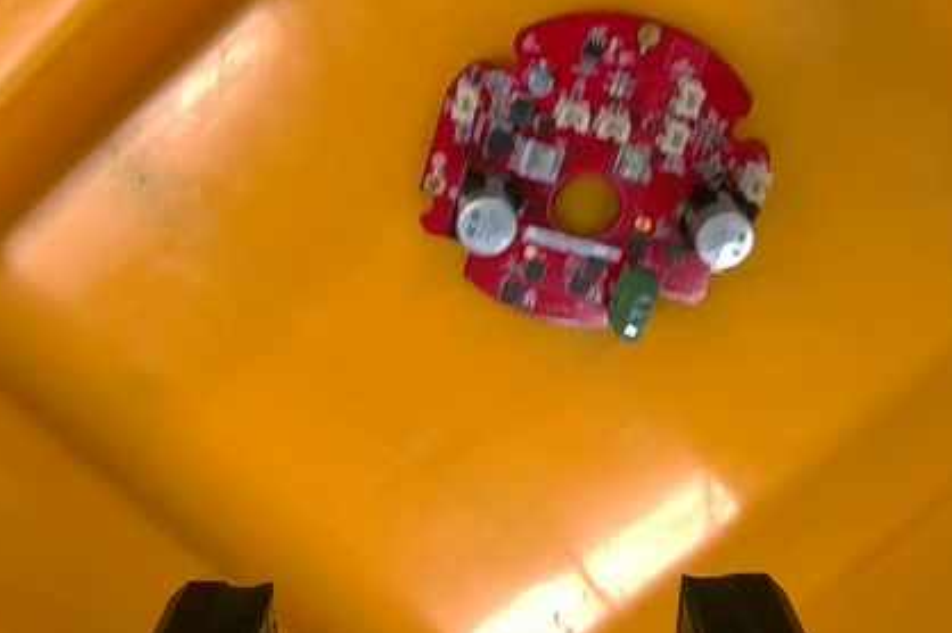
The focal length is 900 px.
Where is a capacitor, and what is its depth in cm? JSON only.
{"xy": [486, 222], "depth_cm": 22.9}
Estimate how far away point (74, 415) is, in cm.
26.2
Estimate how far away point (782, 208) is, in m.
0.259
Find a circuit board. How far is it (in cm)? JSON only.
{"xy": [663, 121], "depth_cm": 23.6}
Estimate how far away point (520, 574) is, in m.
0.283
